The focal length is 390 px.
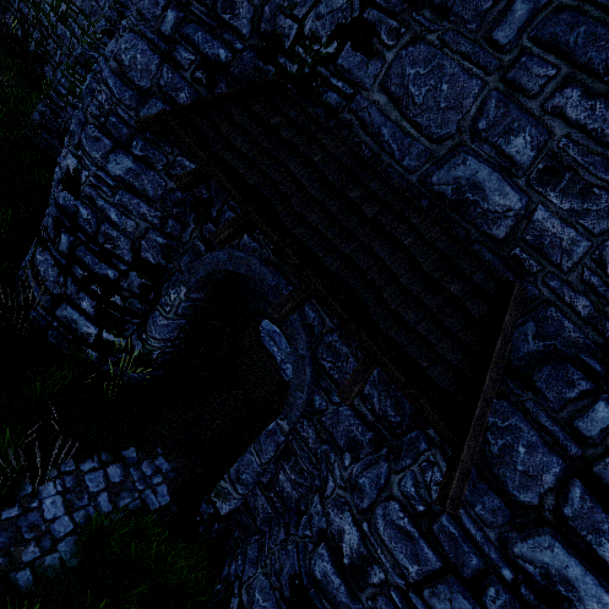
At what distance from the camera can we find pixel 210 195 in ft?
22.1

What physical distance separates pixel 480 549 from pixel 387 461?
132 centimetres

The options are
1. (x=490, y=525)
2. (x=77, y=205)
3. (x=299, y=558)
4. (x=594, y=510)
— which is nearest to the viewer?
(x=594, y=510)

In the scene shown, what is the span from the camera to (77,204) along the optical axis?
280 inches

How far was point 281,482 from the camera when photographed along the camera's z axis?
601cm

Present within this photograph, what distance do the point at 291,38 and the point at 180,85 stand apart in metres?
1.84

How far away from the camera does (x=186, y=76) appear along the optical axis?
6.16 meters

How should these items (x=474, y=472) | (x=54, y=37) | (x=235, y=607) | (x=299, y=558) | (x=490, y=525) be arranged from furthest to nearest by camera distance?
1. (x=54, y=37)
2. (x=235, y=607)
3. (x=299, y=558)
4. (x=474, y=472)
5. (x=490, y=525)

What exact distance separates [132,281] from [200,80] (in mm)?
3631

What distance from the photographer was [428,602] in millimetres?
3854

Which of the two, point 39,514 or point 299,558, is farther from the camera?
point 39,514

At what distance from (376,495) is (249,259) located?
3.76 meters

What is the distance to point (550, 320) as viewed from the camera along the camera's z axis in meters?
3.85

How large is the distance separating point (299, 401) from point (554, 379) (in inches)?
127

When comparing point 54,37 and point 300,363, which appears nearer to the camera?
point 300,363

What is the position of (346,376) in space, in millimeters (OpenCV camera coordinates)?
(572, 992, 5269)

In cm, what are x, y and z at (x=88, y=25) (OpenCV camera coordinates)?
(-776, -1005, 1478)

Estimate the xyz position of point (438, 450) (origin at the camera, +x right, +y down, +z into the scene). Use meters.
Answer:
(1.52, 1.66, 4.35)

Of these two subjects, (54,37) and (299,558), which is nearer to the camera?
(299,558)

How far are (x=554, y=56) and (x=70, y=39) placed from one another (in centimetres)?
1808

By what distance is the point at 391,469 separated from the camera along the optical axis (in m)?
4.60

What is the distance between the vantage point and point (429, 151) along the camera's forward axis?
178 inches

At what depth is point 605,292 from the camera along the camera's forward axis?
11.8ft
